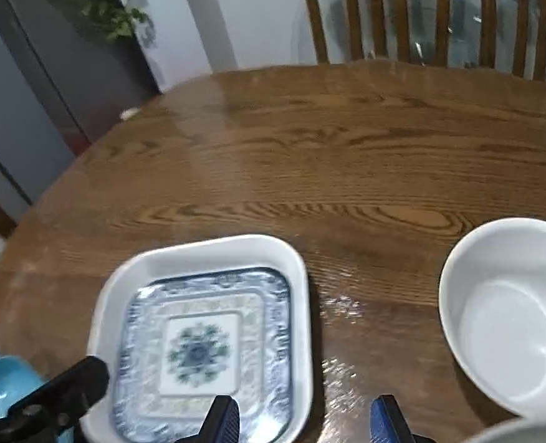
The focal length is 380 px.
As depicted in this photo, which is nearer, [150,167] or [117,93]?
[150,167]

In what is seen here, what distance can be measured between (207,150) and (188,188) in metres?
0.054

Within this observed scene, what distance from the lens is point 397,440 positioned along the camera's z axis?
8.3 centimetres

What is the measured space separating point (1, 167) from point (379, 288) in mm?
1394

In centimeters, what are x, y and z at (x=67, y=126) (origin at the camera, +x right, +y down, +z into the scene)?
(-60.1, -30.8, 99.6)

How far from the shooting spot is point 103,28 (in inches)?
40.46

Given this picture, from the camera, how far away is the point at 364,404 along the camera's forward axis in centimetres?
18.6

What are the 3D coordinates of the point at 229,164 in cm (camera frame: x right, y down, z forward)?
(-4.0, -5.4, 35.3)

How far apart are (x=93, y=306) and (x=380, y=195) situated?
9.49 inches

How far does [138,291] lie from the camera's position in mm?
268

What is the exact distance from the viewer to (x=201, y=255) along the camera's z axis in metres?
0.265

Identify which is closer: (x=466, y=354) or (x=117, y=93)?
(x=466, y=354)

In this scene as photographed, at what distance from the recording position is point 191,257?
10.49 inches

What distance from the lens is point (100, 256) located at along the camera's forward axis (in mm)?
316

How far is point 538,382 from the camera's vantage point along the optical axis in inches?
6.39

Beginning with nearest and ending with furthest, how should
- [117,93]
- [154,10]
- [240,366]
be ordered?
[240,366] < [154,10] < [117,93]

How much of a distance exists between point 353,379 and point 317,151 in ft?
0.671

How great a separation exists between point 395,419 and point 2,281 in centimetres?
41.3

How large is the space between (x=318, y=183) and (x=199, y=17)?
107.4 centimetres

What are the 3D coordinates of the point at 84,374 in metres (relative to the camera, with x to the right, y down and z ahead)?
(-0.075, 0.055, 0.128)

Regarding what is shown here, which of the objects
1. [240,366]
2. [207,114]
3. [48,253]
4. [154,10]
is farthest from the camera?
[154,10]

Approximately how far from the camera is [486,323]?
0.632 feet
